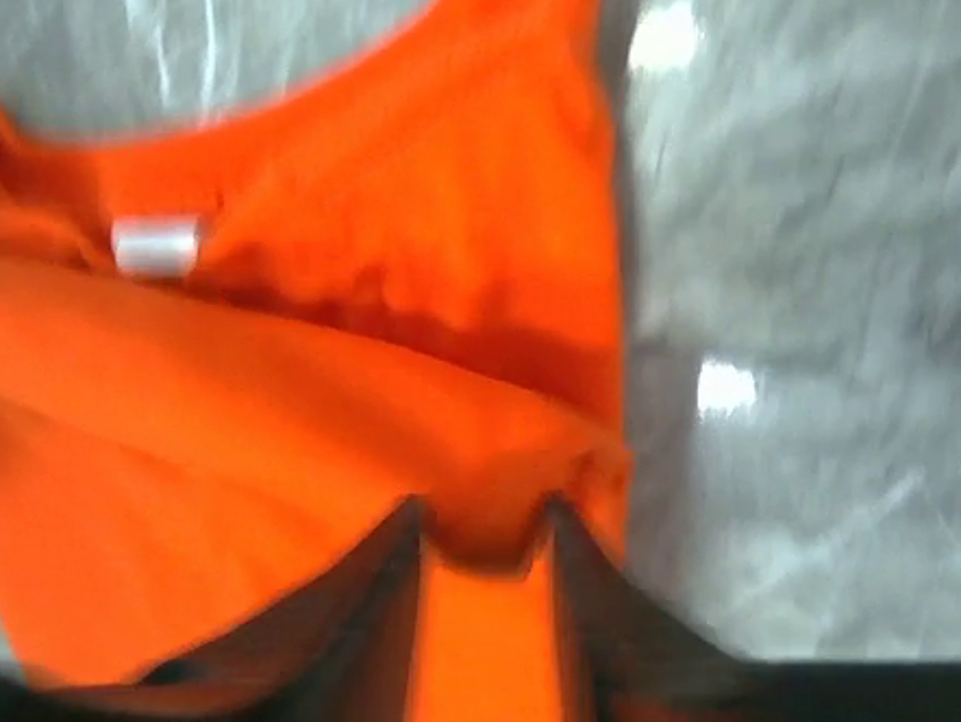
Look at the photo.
Query: How far does the camera sit from the white tag?
A. 21 centimeters
B. 43 centimeters
Result: A
Query: How far away does the orange cloth sit from the point where this was shot?
A. 76 centimeters
B. 39 centimeters
C. 10 centimeters
D. 20 centimeters
Result: D
Query: What's the as-the-crow-flies distance from the orange cloth at x=390, y=327 to the white tag at x=153, y=246?
A. 7 centimeters
B. 3 centimeters
Result: A
